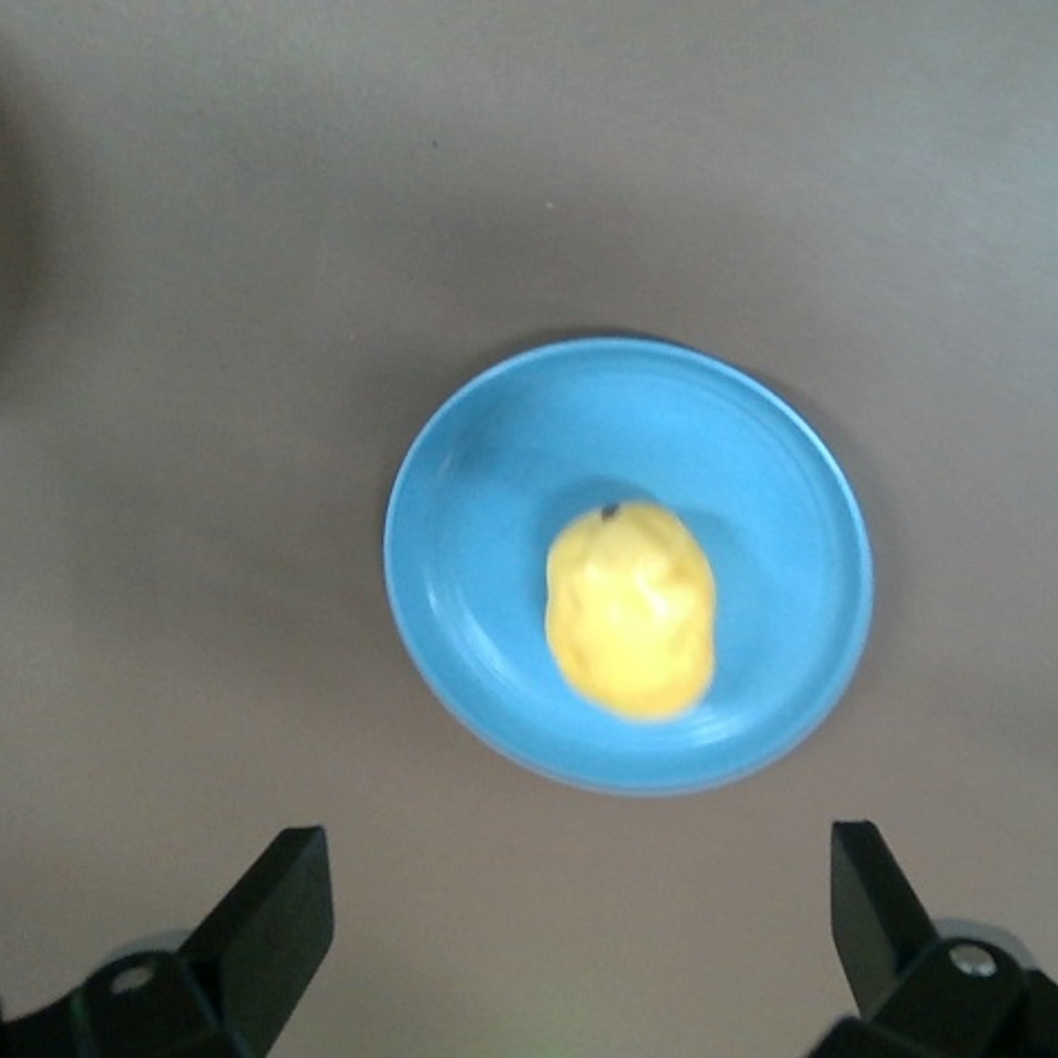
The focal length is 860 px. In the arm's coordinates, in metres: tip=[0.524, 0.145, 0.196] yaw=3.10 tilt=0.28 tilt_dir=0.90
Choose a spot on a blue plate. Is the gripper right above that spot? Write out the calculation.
Blue plate: pixel (571, 428)
Going straight down, the gripper lands at: (676, 553)
Gap right in the image ≈ -0.046 m
Gap up in the image ≈ 0.037 m
Image right, in the arm's axes = (cos(yaw), sin(yaw)) = (cos(3.10), sin(3.10)) = (-0.999, 0.042)
Image up, in the arm's axes = (-sin(yaw), cos(yaw)) = (-0.042, -0.999)
Move = gap right × image right + gap up × image up = -0.046 × (-0.999, 0.042) + 0.037 × (-0.042, -0.999) = (0.044, -0.039) m
New position = tip + move = (0.524, 0.145) + (0.044, -0.039) = (0.568, 0.106) m
Length of the move = √(0.044² + (-0.039)²) = 0.059 m
Lined up (within 0.02 m)? 0.059 ≥ 0.02, so no
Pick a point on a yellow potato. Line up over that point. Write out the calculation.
Yellow potato: pixel (629, 618)
Going straight down, the gripper lands at: (676, 553)
Gap right in the image ≈ -0.016 m
Gap up in the image ≈ -0.022 m
Image right, in the arm's axes = (cos(yaw), sin(yaw)) = (cos(3.10), sin(3.10)) = (-0.999, 0.042)
Image up, in the arm's axes = (-sin(yaw), cos(yaw)) = (-0.042, -0.999)
Move = gap right × image right + gap up × image up = -0.016 × (-0.999, 0.042) + (-0.022) × (-0.042, -0.999) = (0.017, 0.021) m
New position = tip + move = (0.524, 0.145) + (0.017, 0.021) = (0.541, 0.166) m
Length of the move = √(0.017² + 0.021²) = 0.027 m
Lined up already (within 0.02 m)? 0.027 ≥ 0.02, so no
